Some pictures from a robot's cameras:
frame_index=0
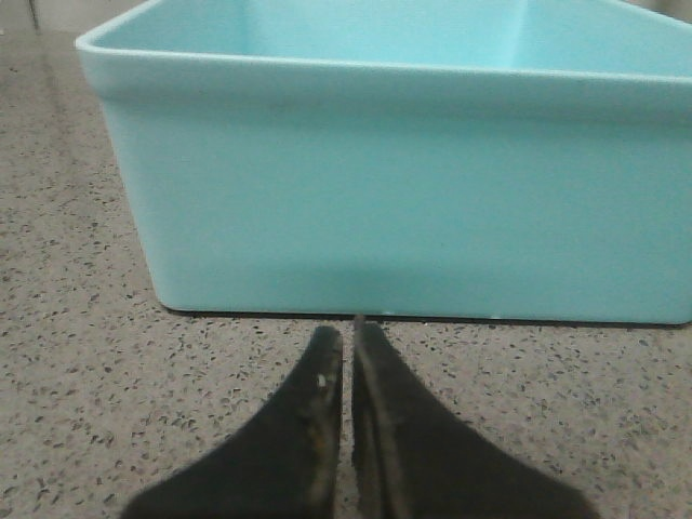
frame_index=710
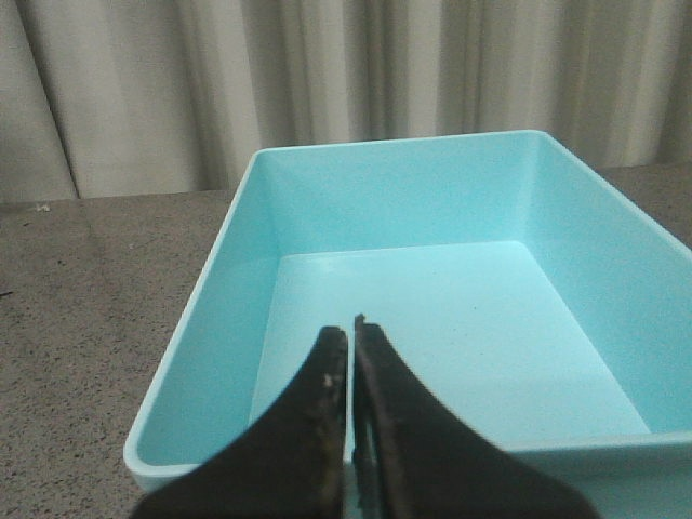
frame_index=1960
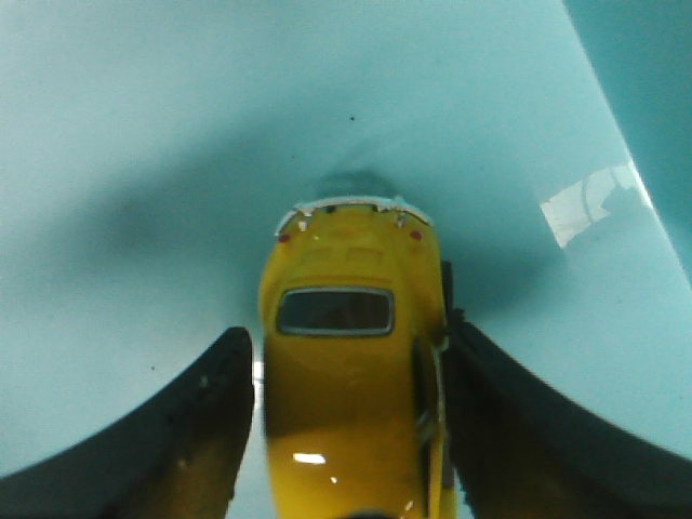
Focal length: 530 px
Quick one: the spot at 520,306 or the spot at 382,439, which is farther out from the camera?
The spot at 520,306

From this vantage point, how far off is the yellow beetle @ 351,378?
4.0 inches

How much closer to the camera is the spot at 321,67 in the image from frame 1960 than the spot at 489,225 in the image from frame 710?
12.9 inches

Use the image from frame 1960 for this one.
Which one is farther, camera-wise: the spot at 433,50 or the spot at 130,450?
The spot at 433,50

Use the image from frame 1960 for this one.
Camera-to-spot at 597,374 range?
6.0 inches

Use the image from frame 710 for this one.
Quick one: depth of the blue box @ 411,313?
15.3 inches

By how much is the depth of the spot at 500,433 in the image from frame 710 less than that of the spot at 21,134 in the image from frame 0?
2.3 inches

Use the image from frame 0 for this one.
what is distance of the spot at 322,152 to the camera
6.5 inches

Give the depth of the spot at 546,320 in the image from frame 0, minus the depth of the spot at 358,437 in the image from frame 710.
4.7 inches

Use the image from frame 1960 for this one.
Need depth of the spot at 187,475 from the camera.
2.9 inches

